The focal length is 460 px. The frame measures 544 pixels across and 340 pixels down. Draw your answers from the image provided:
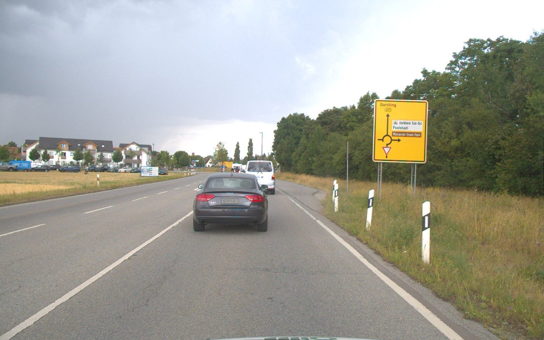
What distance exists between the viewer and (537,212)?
14564 mm

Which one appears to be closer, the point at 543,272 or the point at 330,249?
the point at 543,272

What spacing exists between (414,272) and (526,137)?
19237 mm

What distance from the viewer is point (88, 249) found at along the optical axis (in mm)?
8723

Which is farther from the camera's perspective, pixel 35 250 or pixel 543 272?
pixel 35 250

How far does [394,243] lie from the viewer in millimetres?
8405

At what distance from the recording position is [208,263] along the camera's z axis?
737 centimetres

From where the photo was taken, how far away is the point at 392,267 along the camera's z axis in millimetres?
7566

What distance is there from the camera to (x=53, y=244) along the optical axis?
9322 millimetres

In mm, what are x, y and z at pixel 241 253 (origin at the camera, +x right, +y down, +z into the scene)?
(-637, 1498, 8374)

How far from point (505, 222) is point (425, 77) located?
5237 cm

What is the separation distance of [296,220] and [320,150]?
49.5m

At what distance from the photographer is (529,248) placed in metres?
9.21

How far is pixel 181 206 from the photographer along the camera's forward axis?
18273 millimetres

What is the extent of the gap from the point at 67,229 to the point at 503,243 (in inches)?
402

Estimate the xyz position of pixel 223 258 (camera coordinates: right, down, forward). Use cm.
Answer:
(-91, 149, 785)

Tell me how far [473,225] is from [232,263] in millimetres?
7447

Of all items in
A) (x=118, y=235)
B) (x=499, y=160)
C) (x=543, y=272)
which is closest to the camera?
(x=543, y=272)

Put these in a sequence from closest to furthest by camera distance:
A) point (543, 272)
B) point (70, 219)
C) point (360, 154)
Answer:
point (543, 272)
point (70, 219)
point (360, 154)

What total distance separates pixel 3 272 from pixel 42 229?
5.10 meters

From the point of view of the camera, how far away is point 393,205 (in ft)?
63.6

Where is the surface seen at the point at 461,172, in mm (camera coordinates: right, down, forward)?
(12043, 328, 29676)

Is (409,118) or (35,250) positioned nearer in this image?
(35,250)
